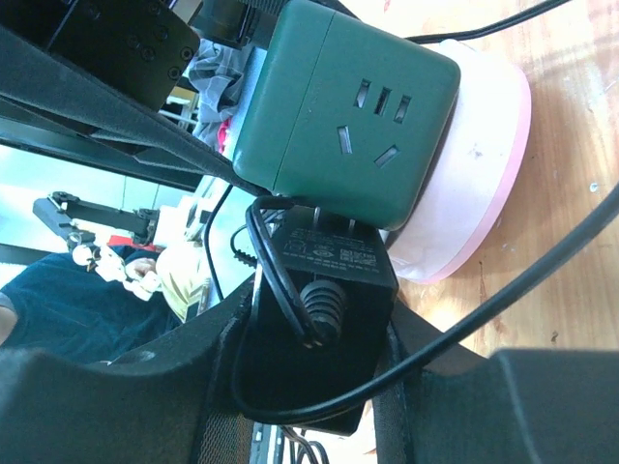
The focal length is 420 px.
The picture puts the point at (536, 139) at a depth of 6.1 inches.
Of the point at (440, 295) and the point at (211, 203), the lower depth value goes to the point at (440, 295).
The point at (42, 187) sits 149.8 inches from the camera.
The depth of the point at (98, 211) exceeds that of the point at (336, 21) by 40.7 inches.
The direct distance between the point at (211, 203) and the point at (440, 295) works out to 31.7 inches.
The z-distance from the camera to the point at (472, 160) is 4.9 inches.
